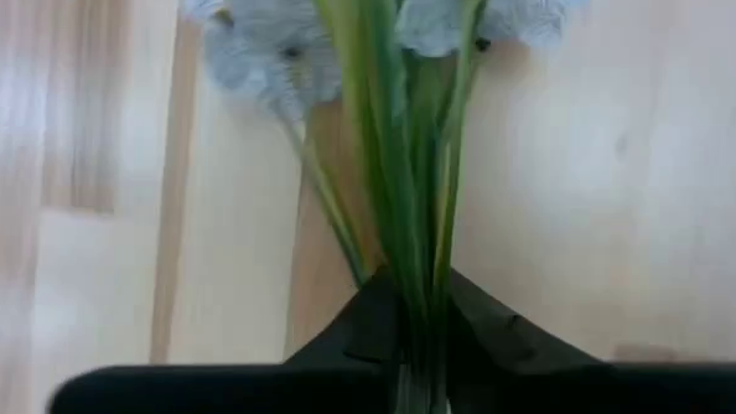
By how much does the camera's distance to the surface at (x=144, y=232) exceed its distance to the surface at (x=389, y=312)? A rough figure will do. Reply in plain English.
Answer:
The distance from the camera to the surface at (x=144, y=232) exceeds that to the surface at (x=389, y=312) by 6 centimetres.
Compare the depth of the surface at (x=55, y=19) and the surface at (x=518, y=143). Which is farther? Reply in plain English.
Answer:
Of the surface at (x=55, y=19) and the surface at (x=518, y=143), the one farther from the camera is the surface at (x=55, y=19).
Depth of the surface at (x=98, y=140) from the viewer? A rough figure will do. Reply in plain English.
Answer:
From the viewpoint of this photo, the surface at (x=98, y=140) is 13 centimetres away.
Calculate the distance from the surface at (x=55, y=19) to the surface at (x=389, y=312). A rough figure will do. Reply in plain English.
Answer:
The direct distance between the surface at (x=55, y=19) and the surface at (x=389, y=312) works out to 15 centimetres.
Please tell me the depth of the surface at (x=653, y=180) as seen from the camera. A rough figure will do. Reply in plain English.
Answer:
The range from the camera to the surface at (x=653, y=180) is 10 centimetres.
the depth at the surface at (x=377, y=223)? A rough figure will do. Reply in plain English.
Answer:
The distance between the lens and the surface at (x=377, y=223) is 10 centimetres.
